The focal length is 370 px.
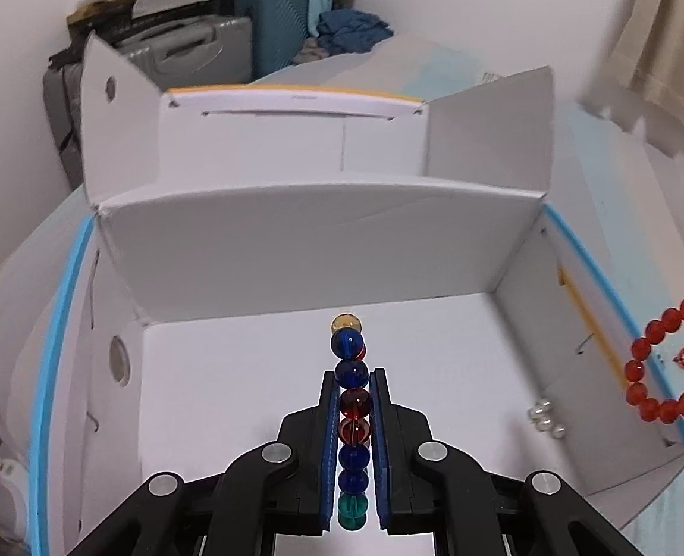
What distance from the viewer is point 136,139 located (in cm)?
28.6

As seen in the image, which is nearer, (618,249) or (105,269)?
(105,269)

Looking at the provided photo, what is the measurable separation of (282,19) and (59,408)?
995mm

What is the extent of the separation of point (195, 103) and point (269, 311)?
27.8 centimetres

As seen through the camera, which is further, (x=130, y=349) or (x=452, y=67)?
(x=452, y=67)

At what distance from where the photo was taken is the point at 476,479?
0.208 ft

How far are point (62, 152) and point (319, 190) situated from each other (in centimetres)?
74.3

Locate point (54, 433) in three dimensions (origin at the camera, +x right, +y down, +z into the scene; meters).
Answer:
(-0.124, 0.063, 0.109)

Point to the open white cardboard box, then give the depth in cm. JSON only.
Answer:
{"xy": [296, 239], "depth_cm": 25.0}

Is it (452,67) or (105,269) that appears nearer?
(105,269)

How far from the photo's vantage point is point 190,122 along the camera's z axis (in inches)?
15.23

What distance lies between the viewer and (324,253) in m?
0.265

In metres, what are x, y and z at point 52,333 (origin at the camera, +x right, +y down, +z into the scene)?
(-0.137, 0.024, 0.131)

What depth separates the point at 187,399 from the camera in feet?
0.788

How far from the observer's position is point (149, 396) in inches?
9.30

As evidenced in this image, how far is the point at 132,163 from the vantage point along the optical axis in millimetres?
275

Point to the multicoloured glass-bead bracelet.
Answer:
(354,417)

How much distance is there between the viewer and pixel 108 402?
0.179 metres

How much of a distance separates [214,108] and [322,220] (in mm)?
263
